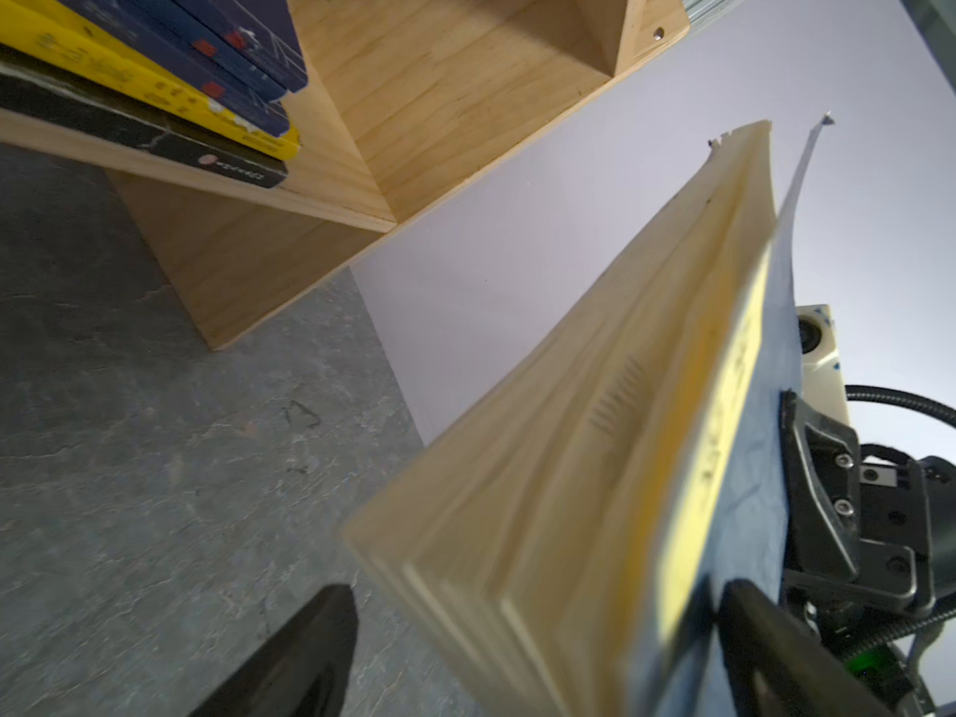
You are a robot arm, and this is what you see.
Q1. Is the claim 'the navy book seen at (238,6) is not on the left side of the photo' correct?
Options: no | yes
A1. no

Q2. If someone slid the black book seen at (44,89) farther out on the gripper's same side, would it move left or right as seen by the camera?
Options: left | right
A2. left

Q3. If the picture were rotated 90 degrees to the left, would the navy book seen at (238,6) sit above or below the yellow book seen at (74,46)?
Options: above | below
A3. above

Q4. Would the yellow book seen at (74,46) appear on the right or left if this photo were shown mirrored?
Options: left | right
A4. right

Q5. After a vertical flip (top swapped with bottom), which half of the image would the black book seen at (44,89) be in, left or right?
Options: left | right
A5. left

